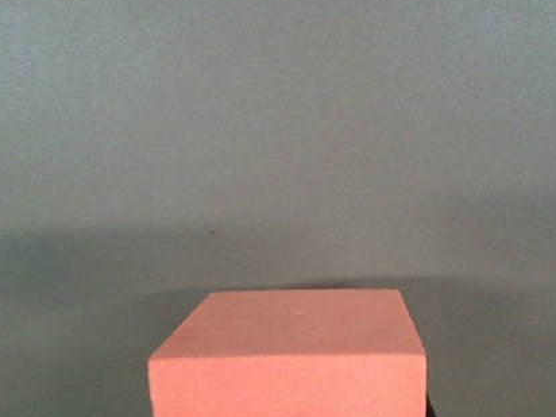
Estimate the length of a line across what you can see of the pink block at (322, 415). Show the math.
True span ≈ 6.1 cm
Edge pixels: (154, 415), (424, 415)
Span in the image = 424 − 154 = 270 px
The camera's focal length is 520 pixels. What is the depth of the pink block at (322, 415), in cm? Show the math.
Depth = focal length × true span ÷ span in the image = 520 × 6.1 ÷ 270 = 11.7 cm
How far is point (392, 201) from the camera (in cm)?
20.9
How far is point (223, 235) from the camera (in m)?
0.21
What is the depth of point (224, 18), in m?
0.20
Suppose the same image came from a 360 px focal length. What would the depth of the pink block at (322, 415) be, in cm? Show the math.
Depth = focal length × true span ÷ span in the image = 360 × 6.1 ÷ 270 = 8.1 cm
